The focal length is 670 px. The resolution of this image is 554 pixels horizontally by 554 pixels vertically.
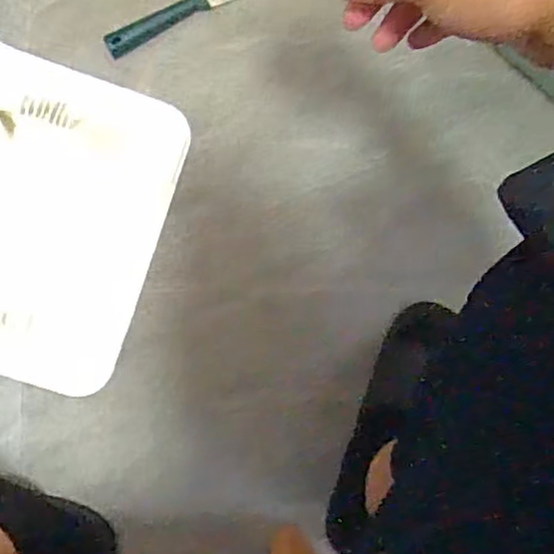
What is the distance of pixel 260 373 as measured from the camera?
752 millimetres

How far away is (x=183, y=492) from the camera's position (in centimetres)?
74.3

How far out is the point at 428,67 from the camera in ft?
2.386

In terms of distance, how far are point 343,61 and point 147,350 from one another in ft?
1.266

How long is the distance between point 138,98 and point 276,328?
299 mm

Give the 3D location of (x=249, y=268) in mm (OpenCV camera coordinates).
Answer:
(-31, -9, 751)

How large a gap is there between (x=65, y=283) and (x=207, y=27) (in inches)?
12.85

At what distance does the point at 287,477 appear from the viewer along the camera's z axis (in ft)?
2.427

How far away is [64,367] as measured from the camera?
0.728m

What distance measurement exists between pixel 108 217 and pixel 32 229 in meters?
0.082

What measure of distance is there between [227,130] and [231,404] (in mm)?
305

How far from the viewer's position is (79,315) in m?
0.731

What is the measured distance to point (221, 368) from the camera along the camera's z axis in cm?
75.3

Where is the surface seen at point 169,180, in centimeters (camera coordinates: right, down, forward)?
(-11.9, -10.7, 74.5)

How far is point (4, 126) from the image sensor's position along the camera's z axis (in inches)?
28.58

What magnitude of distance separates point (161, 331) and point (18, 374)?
0.528 feet

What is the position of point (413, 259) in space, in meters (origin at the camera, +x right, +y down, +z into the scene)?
(0.151, -0.019, 0.748)

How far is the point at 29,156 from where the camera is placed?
731 millimetres
